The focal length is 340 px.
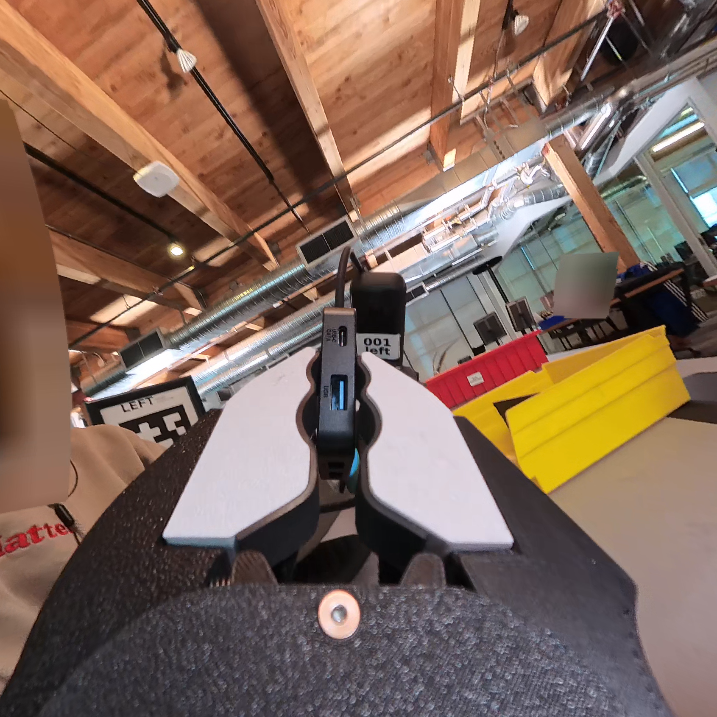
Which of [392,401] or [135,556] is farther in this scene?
[392,401]

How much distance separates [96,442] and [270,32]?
267.6 cm

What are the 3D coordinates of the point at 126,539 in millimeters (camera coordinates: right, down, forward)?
(-42, 33, 58)

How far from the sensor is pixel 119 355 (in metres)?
4.199

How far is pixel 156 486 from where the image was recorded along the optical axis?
68 millimetres

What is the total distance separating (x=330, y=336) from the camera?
12.6 centimetres

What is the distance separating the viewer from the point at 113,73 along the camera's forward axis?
7.111 ft

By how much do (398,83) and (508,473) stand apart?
415.7cm

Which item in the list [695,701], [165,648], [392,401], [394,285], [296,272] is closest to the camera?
[165,648]

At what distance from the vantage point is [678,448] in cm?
36.4

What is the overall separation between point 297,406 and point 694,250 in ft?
21.137

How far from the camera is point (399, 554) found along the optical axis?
6.9 cm

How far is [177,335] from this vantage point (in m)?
4.189

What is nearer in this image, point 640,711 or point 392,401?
point 640,711

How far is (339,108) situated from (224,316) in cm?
250.0

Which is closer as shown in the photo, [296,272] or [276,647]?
[276,647]

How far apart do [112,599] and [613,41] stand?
558.3 centimetres

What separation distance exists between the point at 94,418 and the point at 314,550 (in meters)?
0.613

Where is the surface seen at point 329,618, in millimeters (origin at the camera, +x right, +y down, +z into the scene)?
(-5, 39, 48)

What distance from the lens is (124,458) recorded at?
400 millimetres

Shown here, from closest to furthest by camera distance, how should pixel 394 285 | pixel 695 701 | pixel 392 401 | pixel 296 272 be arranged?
pixel 392 401 < pixel 695 701 < pixel 394 285 < pixel 296 272

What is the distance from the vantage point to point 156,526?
6.1cm

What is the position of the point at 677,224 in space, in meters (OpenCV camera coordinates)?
(4.092, -1.694, 4.771)
